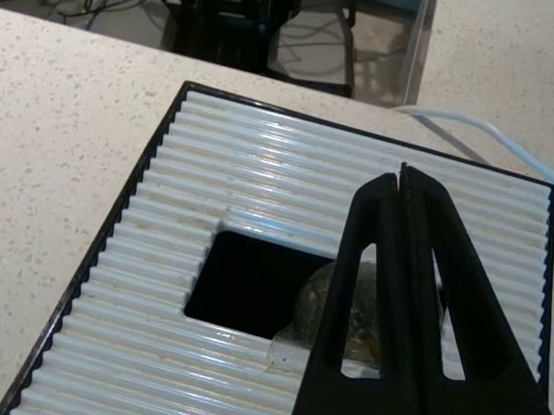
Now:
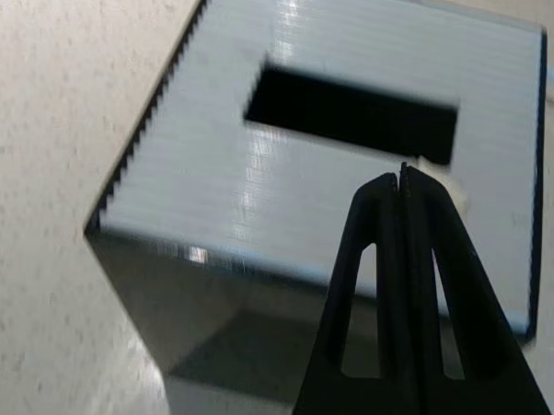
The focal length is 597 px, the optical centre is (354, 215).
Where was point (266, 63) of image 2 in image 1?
[220, 224]
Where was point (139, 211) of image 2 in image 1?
out of view
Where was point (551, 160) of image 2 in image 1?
out of view
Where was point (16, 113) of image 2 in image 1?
out of view
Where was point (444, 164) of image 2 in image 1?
hidden
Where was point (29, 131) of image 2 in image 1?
out of view
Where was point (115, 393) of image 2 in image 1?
out of view
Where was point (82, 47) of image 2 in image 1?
[50, 135]
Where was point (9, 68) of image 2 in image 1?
out of view
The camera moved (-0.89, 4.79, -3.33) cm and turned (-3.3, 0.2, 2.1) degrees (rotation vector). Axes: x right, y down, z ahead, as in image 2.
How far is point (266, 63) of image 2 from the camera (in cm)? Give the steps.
Same point in image 1: (220, 224)
Lens distortion: small
Corrected for the turn = (220, 224) rotated by (3.3, -0.2, -2.1) degrees = (218, 195)
Disparity in y = 195 − 63 = 132 px
Pixels from centre = 195 − 215 = -20 px
Depth = (focal length × move down − pixels from centre × move ahead) ÷ disparity = (597 × 4.79 − (-20) × (-3.33)) ÷ 132 = (2859.63 − 66.6) ÷ 132 = 2793.03 ÷ 132 = 21.2 cm
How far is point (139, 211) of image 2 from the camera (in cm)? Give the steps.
Same point in image 1: out of view, so can't triangulate
Depth ≈ 17.2 cm
